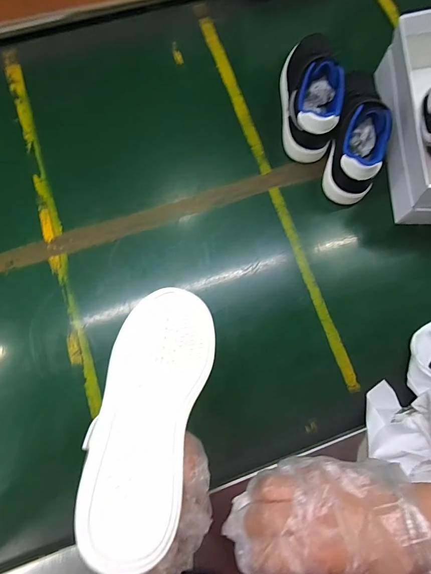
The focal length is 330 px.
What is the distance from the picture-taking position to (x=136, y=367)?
0.265 metres

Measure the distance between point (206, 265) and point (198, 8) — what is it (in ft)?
1.657

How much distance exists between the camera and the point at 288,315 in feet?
1.626

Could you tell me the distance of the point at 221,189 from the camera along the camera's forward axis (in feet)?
1.765

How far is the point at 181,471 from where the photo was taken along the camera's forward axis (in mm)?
241

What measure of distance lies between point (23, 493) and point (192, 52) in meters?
0.744

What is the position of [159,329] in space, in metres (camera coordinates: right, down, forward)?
(-0.049, 0.037, 0.293)

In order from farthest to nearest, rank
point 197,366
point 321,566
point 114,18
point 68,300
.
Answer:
point 114,18
point 68,300
point 197,366
point 321,566

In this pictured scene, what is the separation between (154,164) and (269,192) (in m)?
0.236

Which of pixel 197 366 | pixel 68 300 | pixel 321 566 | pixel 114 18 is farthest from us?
pixel 114 18

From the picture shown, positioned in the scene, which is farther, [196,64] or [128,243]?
[196,64]

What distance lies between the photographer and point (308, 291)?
504 millimetres

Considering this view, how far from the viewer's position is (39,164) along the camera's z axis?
537mm

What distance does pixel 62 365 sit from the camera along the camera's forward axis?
46.8cm

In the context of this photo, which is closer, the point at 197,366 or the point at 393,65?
the point at 197,366

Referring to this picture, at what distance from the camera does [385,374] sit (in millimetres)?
474

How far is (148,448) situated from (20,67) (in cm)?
66.0

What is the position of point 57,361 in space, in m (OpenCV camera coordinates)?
(-0.221, 0.105, 0.468)

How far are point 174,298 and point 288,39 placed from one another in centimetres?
68.0

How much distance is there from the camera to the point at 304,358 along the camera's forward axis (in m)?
0.482

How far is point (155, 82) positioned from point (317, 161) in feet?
1.095

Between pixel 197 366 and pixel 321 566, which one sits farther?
pixel 197 366

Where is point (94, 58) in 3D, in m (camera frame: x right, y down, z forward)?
(-0.215, -0.407, 0.596)
